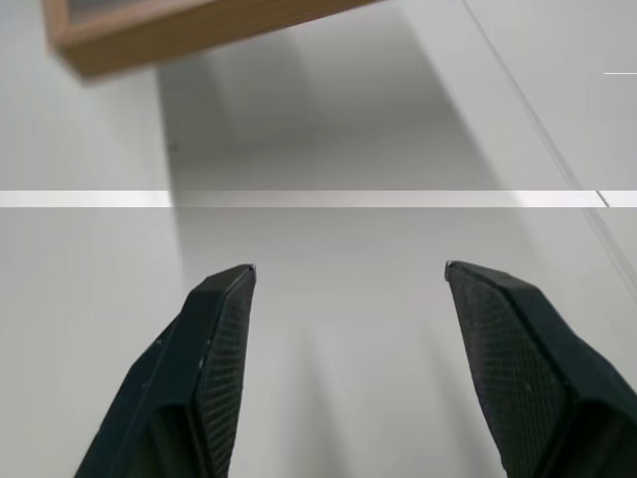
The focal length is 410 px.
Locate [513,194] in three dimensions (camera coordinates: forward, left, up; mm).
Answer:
(253, -120, 27)

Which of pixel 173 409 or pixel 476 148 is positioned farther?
pixel 476 148

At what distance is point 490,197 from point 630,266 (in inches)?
3.20

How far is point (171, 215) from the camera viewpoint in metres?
0.250

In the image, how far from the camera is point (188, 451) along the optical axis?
0.061 metres

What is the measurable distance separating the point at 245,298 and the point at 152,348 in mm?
26

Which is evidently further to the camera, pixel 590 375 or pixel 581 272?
pixel 581 272

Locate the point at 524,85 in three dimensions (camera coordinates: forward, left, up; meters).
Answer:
(0.304, -0.152, 0.113)

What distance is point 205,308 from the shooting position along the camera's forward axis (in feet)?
0.234

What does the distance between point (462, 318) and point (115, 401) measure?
0.074 metres

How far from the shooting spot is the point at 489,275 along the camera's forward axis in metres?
0.086

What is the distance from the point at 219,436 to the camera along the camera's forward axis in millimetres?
68

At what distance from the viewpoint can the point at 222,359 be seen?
0.229ft

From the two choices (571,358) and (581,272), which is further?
(581,272)

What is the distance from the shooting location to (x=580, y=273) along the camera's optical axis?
0.224 metres

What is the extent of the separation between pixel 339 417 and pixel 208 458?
13.0 centimetres

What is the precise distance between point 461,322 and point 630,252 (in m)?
0.192

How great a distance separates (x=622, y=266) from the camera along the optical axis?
0.226m

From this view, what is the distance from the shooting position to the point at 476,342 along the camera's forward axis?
0.088 metres

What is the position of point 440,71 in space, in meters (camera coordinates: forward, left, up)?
(0.307, -0.091, 0.125)

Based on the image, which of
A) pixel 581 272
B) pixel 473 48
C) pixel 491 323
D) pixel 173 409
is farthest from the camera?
pixel 473 48

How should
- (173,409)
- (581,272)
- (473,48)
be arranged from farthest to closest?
1. (473,48)
2. (581,272)
3. (173,409)
